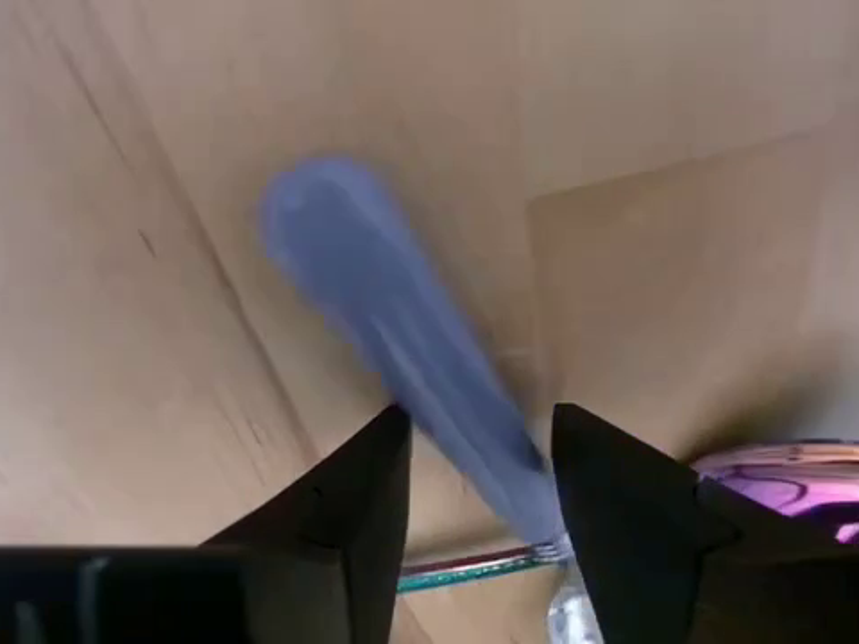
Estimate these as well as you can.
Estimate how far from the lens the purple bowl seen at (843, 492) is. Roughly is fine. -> 93 mm or so.
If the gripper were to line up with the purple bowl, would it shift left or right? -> Right.
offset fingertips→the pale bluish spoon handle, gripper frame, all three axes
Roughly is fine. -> The pale bluish spoon handle is 15 mm to the left, 22 mm up and 15 mm back.
